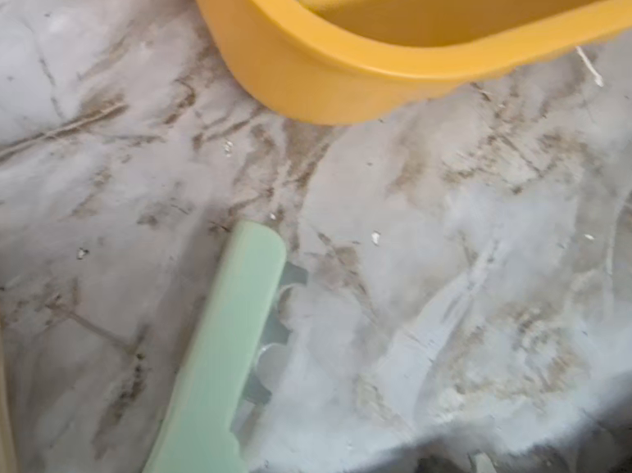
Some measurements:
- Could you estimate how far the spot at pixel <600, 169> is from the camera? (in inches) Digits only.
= 9.7
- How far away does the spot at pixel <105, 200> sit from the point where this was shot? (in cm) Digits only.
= 18.0
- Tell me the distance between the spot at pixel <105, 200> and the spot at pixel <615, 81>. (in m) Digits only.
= 0.197
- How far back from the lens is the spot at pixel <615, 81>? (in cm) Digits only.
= 25.6
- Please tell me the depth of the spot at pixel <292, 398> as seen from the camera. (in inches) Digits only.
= 7.5
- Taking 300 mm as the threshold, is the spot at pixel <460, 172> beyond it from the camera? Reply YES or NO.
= NO
